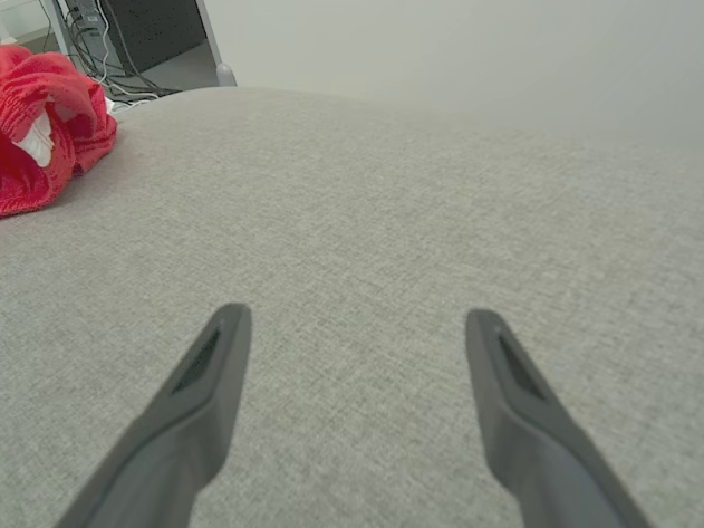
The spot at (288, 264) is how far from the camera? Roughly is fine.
~23 centimeters.

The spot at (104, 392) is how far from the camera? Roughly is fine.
~18 centimeters.

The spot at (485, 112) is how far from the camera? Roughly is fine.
~66 centimeters.

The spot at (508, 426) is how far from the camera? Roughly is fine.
~8 centimeters.

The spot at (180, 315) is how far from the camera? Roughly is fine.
~21 centimeters.

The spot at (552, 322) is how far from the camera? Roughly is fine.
~17 centimeters.

